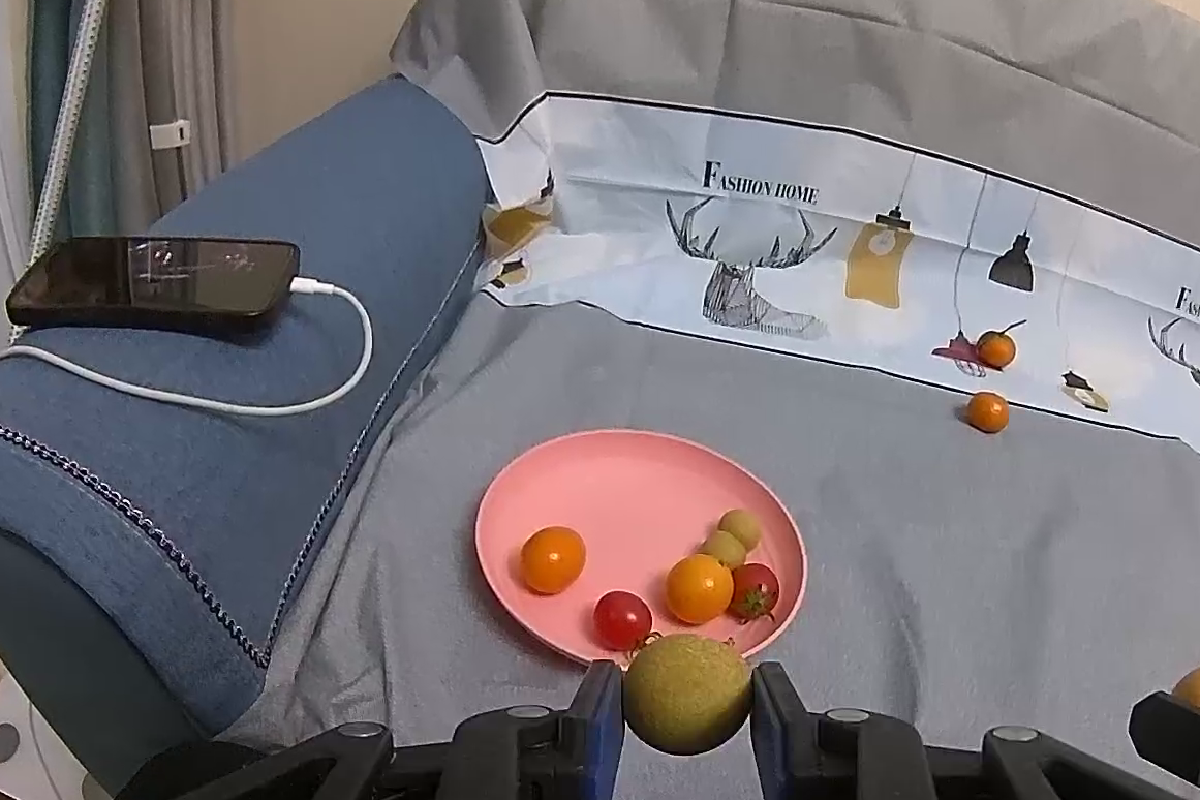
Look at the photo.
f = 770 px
Is it false that the phone sits left of the photo's centre?
=> no
If the orange seen at (697, 588) drifted to the left in the image and the phone didn't move, would the two get closer horizontally?
=> yes
Treating the picture as a map oriented with south at the top, which is further south: the phone or the orange seen at (697, 588)?
=> the phone
